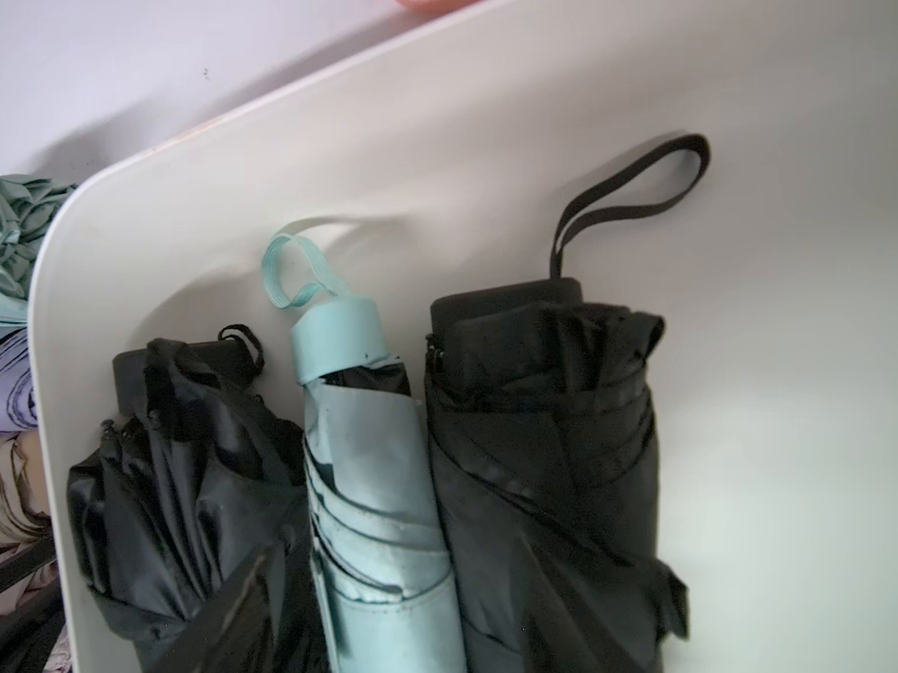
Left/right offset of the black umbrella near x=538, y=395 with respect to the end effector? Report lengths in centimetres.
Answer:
Right by 3.8 centimetres
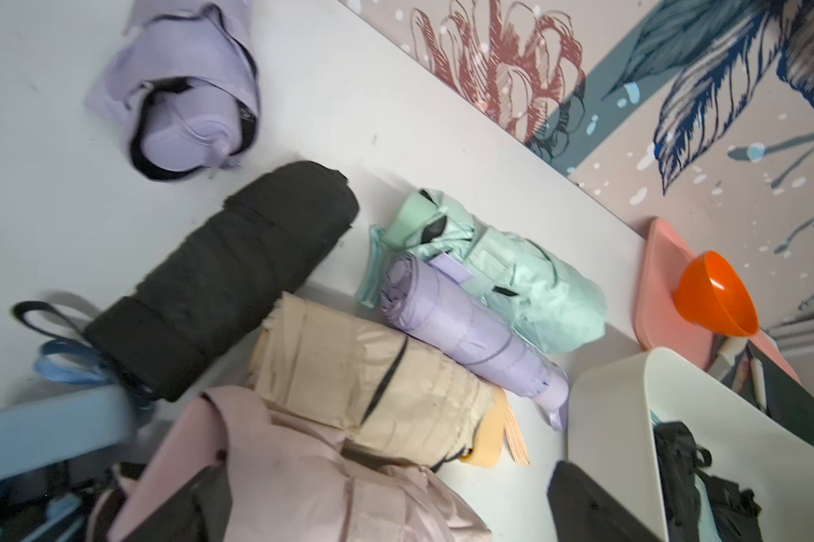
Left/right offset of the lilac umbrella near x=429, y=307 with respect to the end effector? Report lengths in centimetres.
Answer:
Right by 2.4 centimetres
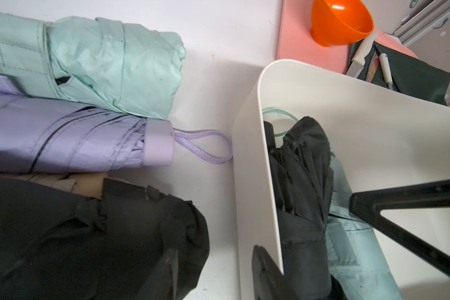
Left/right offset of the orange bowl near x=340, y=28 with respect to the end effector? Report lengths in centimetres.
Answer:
Right by 19.7 centimetres
